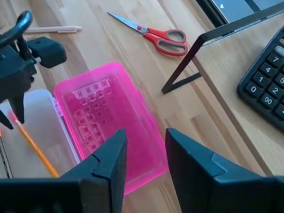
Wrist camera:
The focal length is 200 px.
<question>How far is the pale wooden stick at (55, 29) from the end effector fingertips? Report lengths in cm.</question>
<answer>38.7 cm.</answer>
